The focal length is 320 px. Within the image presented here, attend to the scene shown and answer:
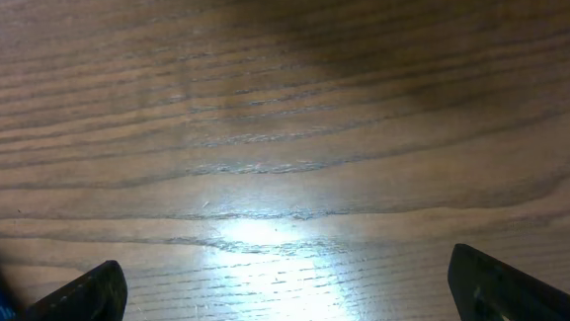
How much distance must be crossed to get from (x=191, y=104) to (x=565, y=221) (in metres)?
0.195

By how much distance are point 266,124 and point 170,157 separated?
53 millimetres

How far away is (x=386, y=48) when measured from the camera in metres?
0.148

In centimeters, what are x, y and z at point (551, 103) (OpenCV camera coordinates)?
(12.3, -2.6, 14.9)

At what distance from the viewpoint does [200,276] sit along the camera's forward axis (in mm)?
178

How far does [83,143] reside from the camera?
165 millimetres

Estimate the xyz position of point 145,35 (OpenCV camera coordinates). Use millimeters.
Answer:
(-67, -60, 152)

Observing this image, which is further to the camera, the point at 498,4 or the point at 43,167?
the point at 43,167

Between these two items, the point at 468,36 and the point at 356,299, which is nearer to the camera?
the point at 468,36

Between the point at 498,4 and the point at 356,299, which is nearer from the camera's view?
the point at 498,4

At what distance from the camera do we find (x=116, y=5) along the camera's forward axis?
0.489 ft

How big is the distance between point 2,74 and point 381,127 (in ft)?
0.633

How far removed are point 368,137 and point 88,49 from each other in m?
0.144

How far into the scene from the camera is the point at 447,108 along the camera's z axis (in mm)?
152

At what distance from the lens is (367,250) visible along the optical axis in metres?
0.170

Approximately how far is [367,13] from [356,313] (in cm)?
15.5

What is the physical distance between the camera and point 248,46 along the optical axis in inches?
5.93

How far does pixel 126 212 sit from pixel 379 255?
0.454ft

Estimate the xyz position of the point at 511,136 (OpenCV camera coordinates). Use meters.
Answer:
(0.107, -0.011, 0.154)

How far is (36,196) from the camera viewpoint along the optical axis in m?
0.173

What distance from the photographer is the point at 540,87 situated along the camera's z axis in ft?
0.486
